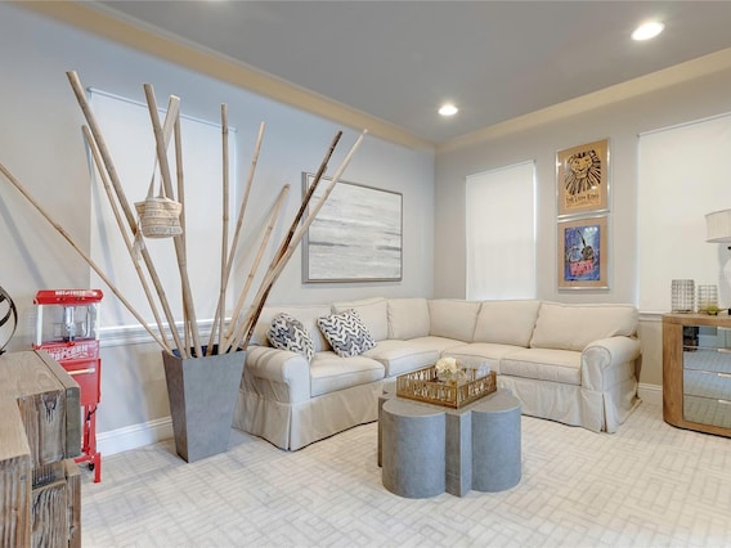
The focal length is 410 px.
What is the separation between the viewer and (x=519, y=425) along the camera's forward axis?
222cm

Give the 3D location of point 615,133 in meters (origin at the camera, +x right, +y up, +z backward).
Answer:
(2.25, 1.27, -3.76)

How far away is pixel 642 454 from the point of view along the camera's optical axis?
2.55 metres

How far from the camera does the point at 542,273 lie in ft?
13.8

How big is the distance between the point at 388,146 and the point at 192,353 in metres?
3.06

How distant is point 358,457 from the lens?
8.26 ft

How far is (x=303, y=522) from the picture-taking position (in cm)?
184

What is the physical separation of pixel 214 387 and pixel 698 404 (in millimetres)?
3273

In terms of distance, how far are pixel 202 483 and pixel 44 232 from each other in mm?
1722

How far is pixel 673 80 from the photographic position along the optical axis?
348cm

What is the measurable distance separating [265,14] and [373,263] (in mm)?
2456

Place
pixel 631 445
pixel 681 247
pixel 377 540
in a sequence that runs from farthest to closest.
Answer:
pixel 681 247 > pixel 631 445 > pixel 377 540

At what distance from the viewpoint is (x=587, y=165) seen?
3.91 metres

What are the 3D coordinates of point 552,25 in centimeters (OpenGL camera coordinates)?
(117, 157, -261)

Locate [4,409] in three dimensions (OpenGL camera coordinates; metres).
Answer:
(-0.41, -0.15, -0.45)

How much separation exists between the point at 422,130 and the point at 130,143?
2.93m

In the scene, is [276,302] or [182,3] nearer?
[182,3]

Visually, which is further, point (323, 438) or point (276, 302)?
point (276, 302)

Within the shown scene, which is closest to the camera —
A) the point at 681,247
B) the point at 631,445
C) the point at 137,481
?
the point at 137,481

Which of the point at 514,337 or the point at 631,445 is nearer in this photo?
the point at 631,445

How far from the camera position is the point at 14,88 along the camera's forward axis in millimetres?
2259

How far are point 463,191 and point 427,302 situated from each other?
140cm

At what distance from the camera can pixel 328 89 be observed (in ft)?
11.4
